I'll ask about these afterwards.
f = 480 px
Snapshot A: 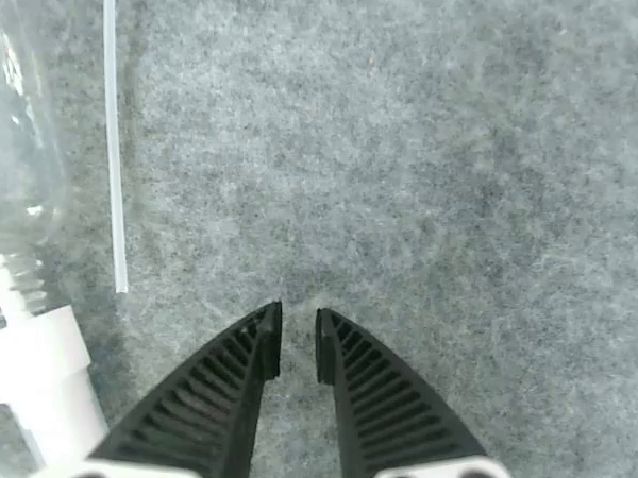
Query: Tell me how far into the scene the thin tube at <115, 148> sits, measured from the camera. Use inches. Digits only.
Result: 6
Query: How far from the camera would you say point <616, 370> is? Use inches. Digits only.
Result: 6
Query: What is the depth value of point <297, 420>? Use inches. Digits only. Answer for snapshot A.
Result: 5
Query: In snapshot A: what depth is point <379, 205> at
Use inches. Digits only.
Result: 6
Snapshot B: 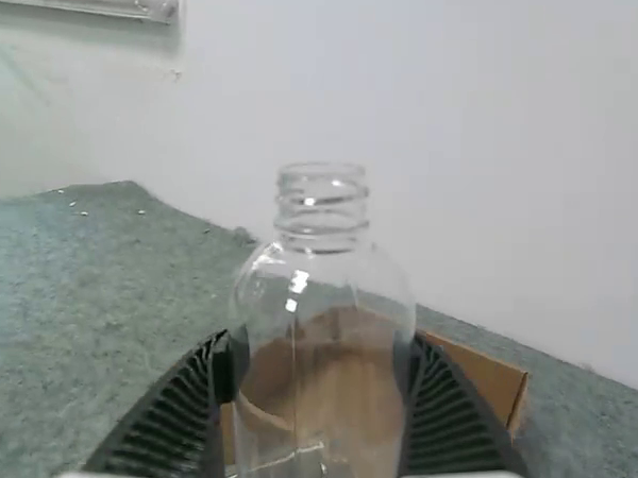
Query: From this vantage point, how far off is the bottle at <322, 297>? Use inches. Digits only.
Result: 4
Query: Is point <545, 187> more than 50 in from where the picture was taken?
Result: no
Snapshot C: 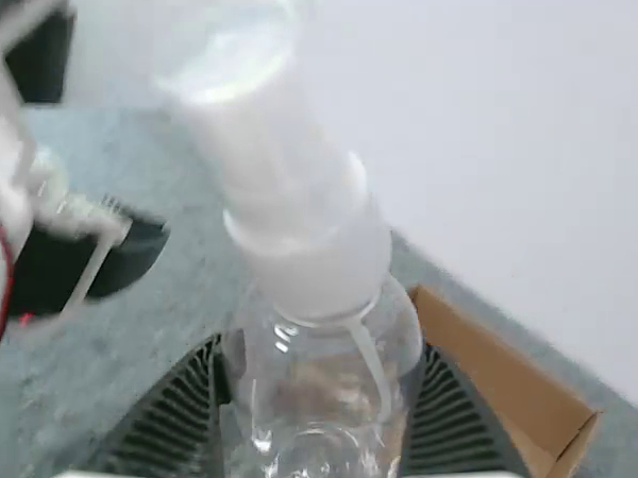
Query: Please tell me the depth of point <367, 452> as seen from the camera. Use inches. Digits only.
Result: 5
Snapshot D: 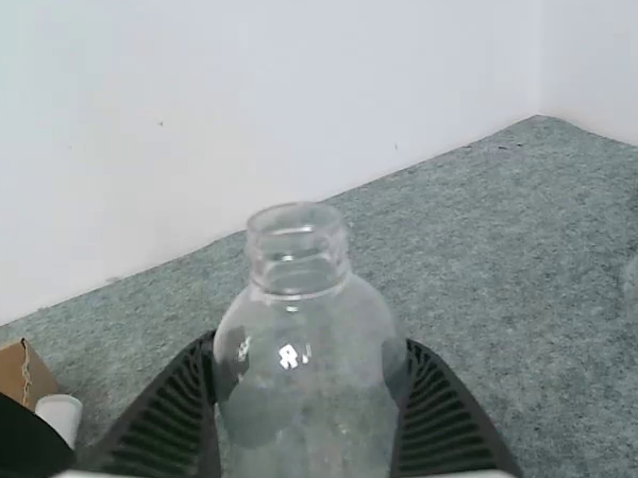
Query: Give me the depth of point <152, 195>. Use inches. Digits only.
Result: 21
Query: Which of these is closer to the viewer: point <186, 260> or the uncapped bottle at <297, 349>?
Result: uncapped bottle at <297, 349>
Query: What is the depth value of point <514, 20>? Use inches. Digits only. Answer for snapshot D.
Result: 24
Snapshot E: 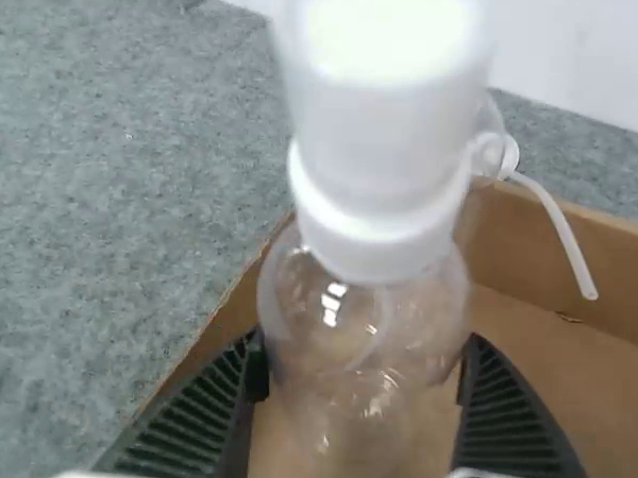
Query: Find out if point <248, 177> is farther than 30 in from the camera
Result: no
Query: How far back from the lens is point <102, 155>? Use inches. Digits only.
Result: 12
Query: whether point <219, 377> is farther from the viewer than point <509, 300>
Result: no
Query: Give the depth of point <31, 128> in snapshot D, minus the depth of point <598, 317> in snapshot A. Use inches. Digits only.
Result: 12
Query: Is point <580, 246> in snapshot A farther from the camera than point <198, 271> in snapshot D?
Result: no
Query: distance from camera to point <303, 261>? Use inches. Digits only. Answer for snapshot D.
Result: 4
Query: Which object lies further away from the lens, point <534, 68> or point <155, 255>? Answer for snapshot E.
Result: point <534, 68>
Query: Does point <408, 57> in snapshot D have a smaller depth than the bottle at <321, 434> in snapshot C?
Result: no
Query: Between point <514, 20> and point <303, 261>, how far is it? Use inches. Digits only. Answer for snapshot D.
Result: 25
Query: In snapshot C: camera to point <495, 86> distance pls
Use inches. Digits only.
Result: 21
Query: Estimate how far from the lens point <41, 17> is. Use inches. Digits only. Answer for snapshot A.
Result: 6
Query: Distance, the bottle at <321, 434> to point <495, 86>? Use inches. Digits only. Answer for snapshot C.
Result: 20
